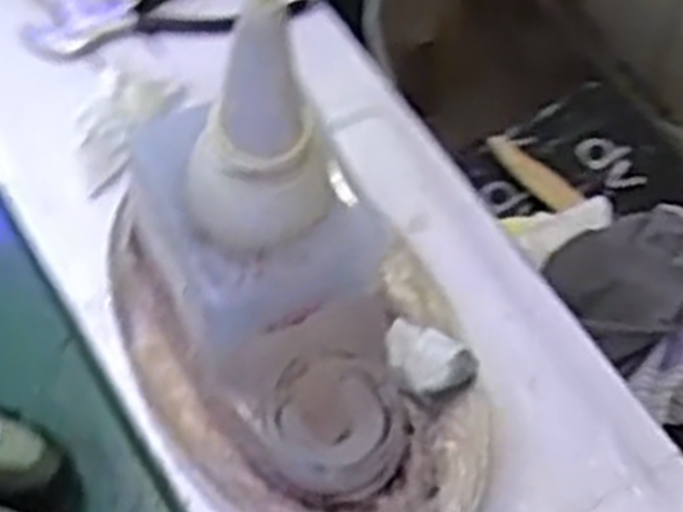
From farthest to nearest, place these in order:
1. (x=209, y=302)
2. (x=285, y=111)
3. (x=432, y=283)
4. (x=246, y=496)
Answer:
(x=432, y=283)
(x=246, y=496)
(x=209, y=302)
(x=285, y=111)

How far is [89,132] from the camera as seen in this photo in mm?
744

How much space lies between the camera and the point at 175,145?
0.623m

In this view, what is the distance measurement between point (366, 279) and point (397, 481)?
112 mm

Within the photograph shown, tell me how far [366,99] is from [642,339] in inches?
9.18

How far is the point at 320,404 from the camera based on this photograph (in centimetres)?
67.2

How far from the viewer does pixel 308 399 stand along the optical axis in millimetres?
674

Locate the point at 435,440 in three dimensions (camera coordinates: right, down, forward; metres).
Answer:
(0.051, 0.101, 0.662)

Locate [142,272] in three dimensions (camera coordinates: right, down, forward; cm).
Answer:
(-11.7, 1.0, 70.3)

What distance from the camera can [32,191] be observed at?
73.8cm

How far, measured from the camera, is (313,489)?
63.4 centimetres

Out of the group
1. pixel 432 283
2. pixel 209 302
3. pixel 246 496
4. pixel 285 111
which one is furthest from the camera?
pixel 432 283

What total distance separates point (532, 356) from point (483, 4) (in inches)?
44.08

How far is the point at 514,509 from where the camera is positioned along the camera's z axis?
65.2cm

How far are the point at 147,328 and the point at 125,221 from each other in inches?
2.54

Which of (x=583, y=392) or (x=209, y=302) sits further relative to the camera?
(x=583, y=392)

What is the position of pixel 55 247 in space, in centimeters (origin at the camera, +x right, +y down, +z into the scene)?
(-17.3, -0.5, 72.1)

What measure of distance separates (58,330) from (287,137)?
0.983 ft

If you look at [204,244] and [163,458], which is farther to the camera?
[163,458]

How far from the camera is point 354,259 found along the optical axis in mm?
612

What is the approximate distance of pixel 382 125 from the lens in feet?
2.529

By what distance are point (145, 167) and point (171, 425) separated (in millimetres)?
145
